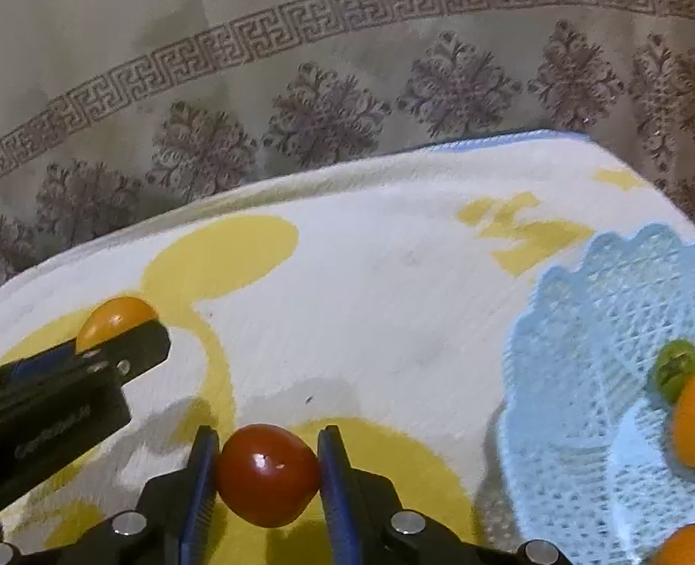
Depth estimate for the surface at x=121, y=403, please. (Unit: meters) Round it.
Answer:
0.11 m
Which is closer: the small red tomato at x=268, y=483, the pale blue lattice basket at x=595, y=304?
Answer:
the small red tomato
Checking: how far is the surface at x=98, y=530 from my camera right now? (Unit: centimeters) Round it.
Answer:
6 cm
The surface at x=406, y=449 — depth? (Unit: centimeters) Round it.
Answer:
19 cm
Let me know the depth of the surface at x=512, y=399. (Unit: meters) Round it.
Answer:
0.13 m
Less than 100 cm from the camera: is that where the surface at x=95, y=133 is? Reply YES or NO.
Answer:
YES
